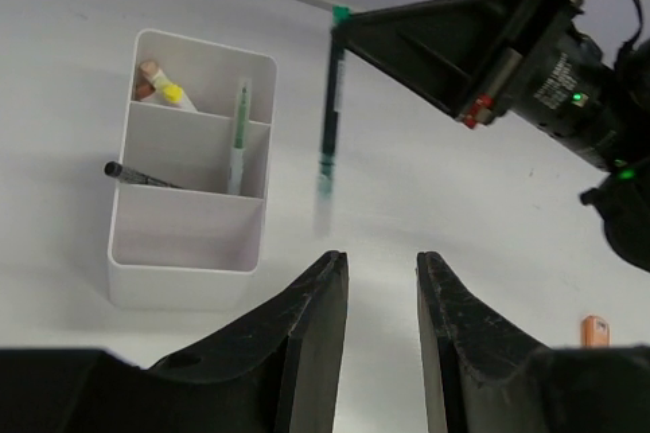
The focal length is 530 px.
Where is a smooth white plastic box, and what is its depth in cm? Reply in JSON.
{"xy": [183, 248], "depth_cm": 39.2}
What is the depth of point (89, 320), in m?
0.362
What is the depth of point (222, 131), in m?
0.371
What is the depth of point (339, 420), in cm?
39.7
